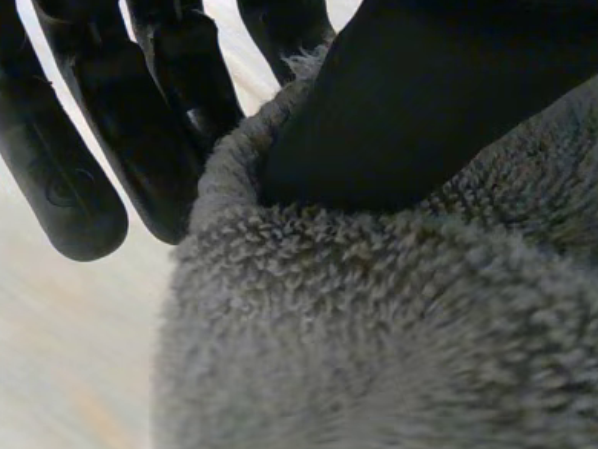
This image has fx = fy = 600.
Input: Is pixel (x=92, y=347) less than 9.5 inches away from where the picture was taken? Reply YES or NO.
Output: NO
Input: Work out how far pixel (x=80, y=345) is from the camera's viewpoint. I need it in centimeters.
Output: The depth is 56.4 centimeters.
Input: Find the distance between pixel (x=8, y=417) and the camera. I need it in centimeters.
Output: 54.2 centimeters or so.
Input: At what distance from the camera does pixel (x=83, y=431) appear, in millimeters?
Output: About 534 millimeters from the camera.
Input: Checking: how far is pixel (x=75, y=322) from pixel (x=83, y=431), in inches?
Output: It comes to 4.1 inches.
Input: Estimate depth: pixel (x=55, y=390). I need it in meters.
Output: Depth: 0.549 meters.
